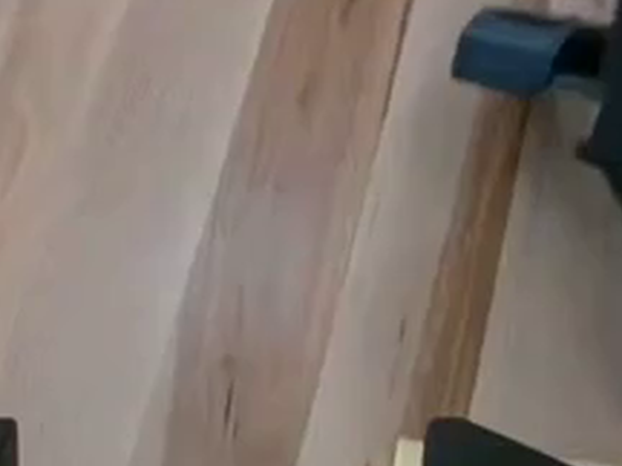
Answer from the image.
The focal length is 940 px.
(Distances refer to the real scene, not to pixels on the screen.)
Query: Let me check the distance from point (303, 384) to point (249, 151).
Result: 0.073 meters.
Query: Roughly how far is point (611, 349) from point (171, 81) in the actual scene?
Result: 0.155 meters.
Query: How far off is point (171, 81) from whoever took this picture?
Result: 0.289 meters.
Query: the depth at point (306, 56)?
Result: 0.303 meters.
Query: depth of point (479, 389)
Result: 0.279 meters.
